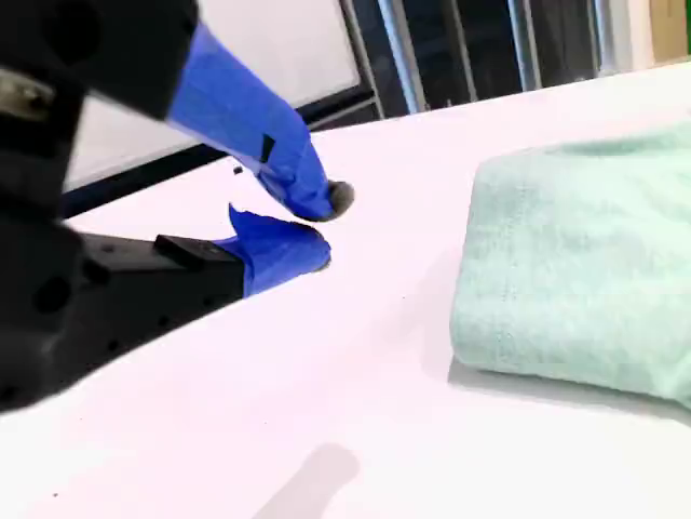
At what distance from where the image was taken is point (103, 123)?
0.860m

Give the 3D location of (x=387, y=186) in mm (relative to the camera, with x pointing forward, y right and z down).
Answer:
(412, 16, -63)

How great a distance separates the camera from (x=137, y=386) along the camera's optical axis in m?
0.209

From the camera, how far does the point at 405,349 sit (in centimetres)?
17.0

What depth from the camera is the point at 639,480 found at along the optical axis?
0.101 meters

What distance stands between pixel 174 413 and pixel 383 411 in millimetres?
88

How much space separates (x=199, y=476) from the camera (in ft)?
0.472

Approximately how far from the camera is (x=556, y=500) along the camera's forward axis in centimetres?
10.3

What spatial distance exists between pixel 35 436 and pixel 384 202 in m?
0.258

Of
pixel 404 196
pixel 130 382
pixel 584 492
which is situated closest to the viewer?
pixel 584 492

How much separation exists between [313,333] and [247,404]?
0.144 feet

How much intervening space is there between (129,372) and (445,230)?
0.180 m

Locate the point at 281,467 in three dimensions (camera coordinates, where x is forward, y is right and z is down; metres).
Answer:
(0.137, -0.026, 0.069)

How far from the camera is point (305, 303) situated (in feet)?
0.770

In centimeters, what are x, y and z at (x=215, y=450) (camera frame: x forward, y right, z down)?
(15.3, -5.0, 7.1)

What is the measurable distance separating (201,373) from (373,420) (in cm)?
9.5

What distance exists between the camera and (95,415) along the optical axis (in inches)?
7.76

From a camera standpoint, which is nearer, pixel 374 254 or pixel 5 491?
pixel 5 491

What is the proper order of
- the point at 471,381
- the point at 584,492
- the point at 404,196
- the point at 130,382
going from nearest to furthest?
the point at 584,492
the point at 471,381
the point at 130,382
the point at 404,196

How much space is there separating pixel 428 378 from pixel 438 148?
38.3 cm

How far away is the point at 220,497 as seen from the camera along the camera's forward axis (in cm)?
13.3

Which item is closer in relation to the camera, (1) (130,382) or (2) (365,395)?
(2) (365,395)

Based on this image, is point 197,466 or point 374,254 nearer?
point 197,466
